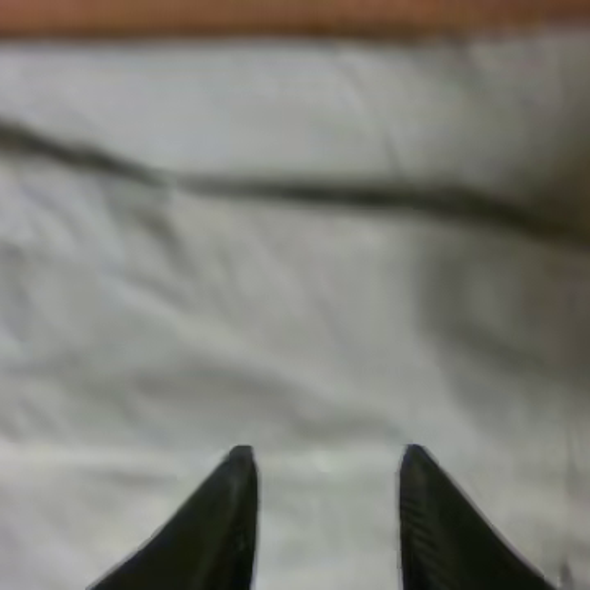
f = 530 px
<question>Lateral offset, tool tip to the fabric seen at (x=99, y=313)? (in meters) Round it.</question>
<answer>0.09 meters left</answer>
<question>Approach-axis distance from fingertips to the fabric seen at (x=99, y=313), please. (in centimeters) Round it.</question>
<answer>12 centimeters</answer>
